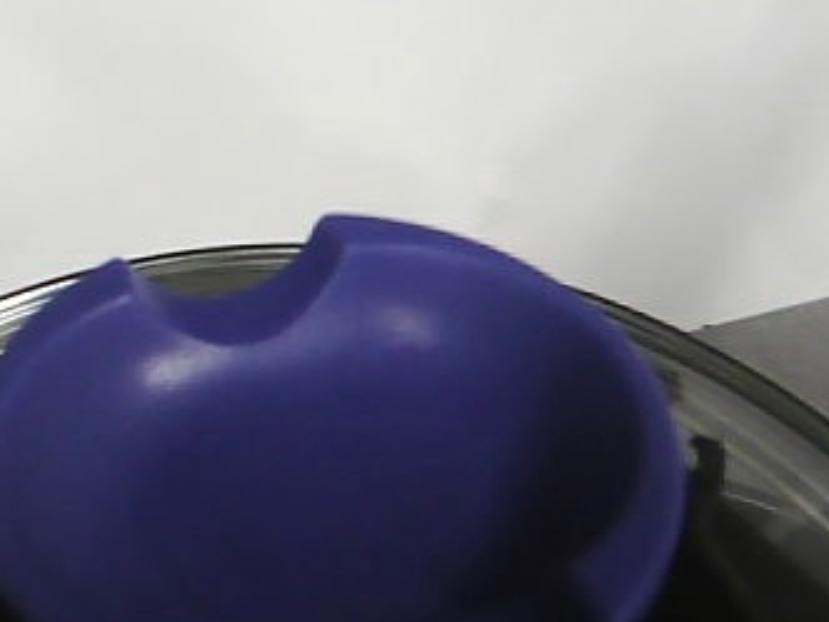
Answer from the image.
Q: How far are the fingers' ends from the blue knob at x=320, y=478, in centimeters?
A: Estimated at 1.1 cm.
